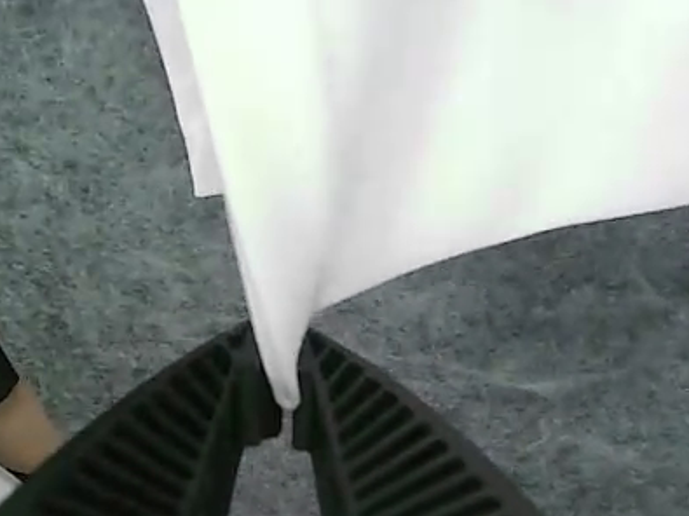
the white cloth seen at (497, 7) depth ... 0.14 m
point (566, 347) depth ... 0.19 m
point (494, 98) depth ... 0.15 m
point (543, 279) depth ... 0.18 m
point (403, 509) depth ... 0.09 m
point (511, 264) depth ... 0.18 m
